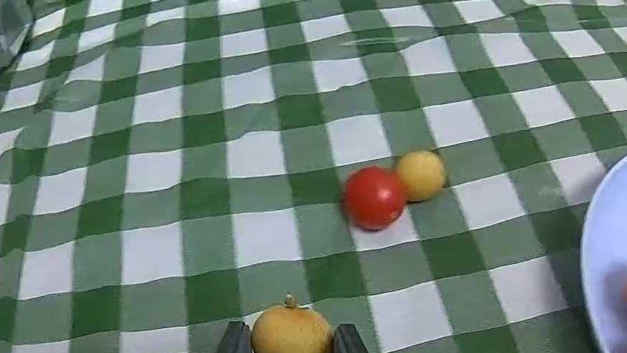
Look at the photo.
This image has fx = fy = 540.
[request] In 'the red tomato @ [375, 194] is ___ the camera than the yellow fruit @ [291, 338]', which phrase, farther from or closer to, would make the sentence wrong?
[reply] closer to
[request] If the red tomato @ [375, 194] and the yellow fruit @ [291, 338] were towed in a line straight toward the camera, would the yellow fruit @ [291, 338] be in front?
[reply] yes
